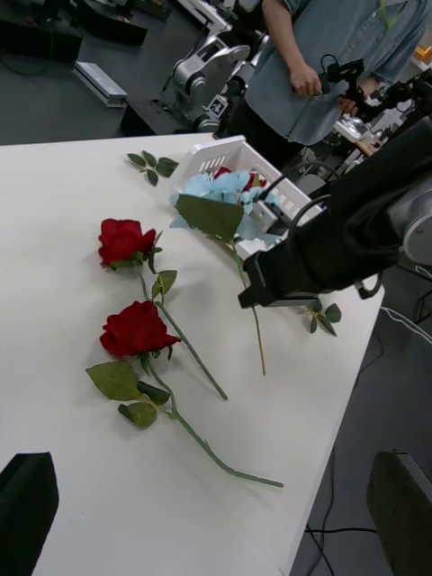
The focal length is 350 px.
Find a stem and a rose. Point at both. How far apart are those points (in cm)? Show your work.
Stem: at (204, 445), depth ≈ 44.0 cm
Rose: at (135, 328), depth ≈ 42.9 cm
Difference in the image plane ≈ 16.9 cm
Depth difference = 44.0 - 42.9 = 1.1 cm
Distance = √(difference in the image plane² + depth difference²) = √(16.9² + 1.1²) = 16.9 cm
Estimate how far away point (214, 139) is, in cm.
109.9
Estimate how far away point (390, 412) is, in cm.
207.6
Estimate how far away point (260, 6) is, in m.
1.900
